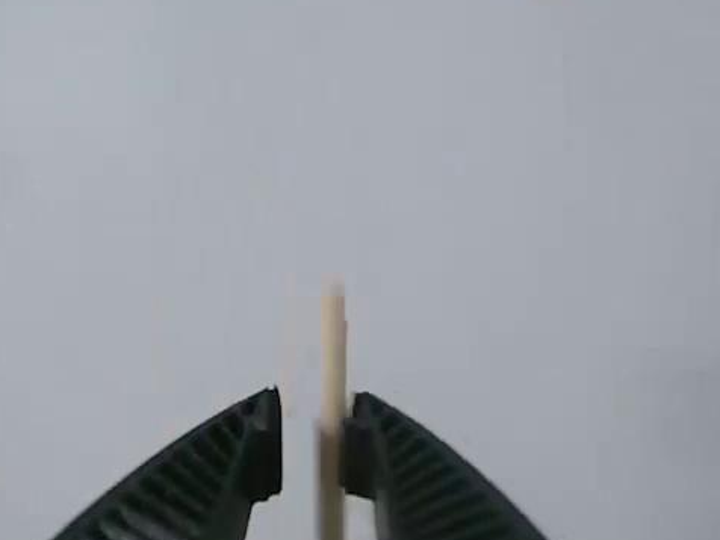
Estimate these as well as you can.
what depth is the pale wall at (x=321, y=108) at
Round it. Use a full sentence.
From the lens, the pale wall at (x=321, y=108) is about 0.34 m away.
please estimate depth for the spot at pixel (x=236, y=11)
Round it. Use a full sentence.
The z-distance from the camera to the spot at pixel (x=236, y=11) is 0.33 m.
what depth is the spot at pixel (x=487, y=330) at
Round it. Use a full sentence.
From the viewpoint of this photo, the spot at pixel (x=487, y=330) is 0.39 m away.
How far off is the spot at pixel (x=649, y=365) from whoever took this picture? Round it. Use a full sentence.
The photo places the spot at pixel (x=649, y=365) at a depth of 0.38 m.
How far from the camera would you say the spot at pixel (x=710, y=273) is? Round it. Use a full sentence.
As far as I can tell, the spot at pixel (x=710, y=273) is 0.35 m from the camera.
